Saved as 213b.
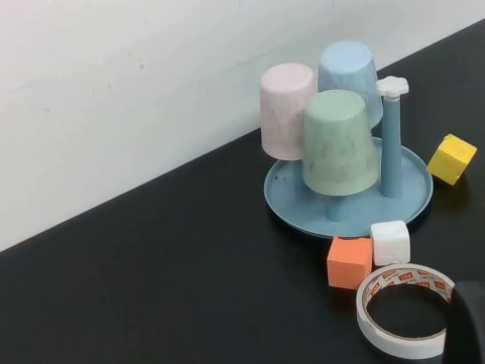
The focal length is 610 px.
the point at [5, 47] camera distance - 60.7cm.
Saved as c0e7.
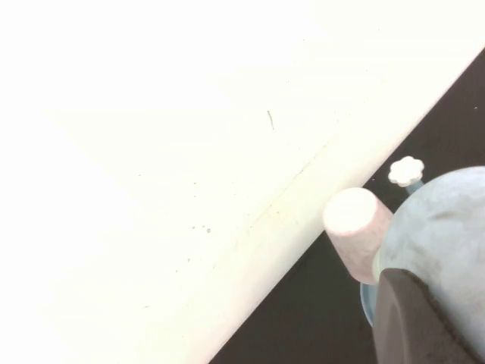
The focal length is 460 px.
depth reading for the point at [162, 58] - 46.1cm.
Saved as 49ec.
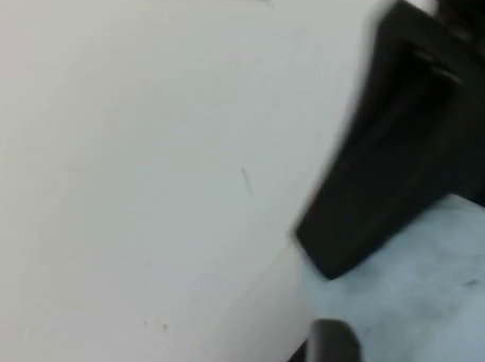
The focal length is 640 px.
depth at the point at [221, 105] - 56.1cm.
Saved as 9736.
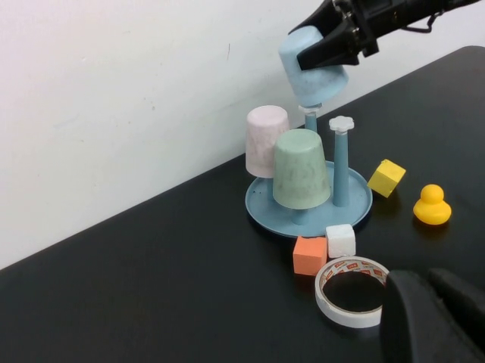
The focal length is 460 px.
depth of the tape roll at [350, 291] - 56.7cm.
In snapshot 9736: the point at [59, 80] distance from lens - 60.0cm.
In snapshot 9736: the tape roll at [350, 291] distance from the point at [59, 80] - 45.6cm.
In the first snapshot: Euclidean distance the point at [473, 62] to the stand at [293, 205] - 45.9cm.
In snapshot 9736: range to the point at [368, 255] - 61.7cm.
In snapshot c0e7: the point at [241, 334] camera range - 63.7cm.
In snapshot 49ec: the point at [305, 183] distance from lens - 64.1cm.
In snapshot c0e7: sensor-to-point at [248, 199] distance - 57.9cm.
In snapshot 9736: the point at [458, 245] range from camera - 61.7cm.
